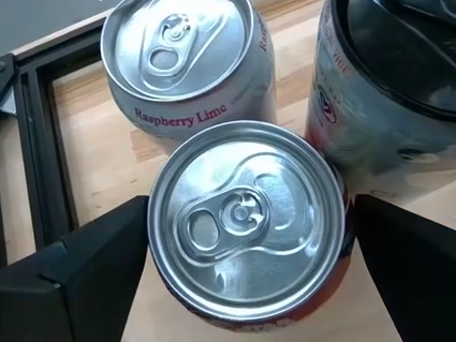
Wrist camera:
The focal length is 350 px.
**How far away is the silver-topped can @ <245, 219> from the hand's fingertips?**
~0.018m

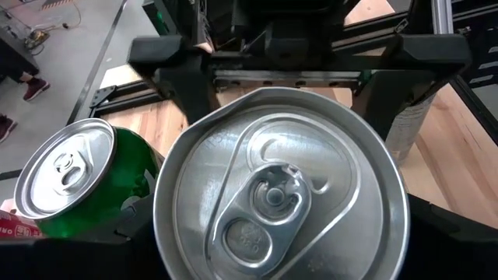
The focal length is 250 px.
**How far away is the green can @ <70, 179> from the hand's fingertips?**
~0.090m

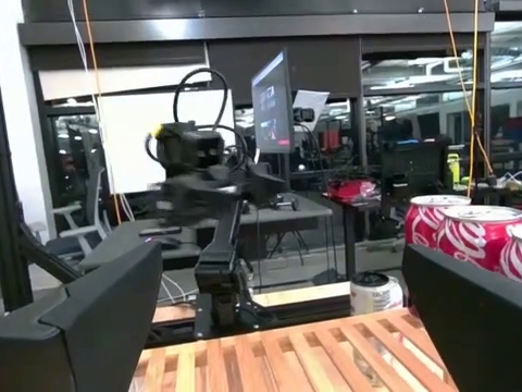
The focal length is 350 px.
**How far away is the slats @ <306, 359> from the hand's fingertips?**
~0.248m

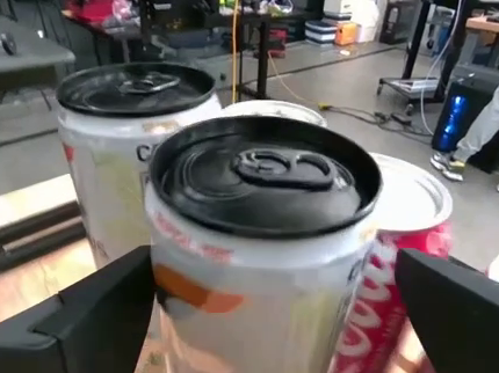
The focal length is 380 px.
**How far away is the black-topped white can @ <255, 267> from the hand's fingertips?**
~0.039m

